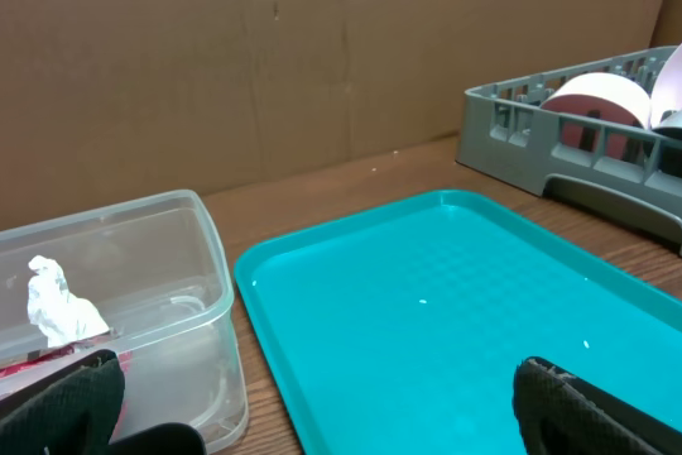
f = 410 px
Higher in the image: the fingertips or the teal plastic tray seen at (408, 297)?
the teal plastic tray seen at (408, 297)
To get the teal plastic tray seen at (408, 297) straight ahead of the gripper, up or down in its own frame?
down
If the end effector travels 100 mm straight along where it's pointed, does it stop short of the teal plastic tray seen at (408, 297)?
yep
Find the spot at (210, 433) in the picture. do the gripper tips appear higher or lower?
higher
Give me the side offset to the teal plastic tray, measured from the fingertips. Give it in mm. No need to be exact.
78 mm right
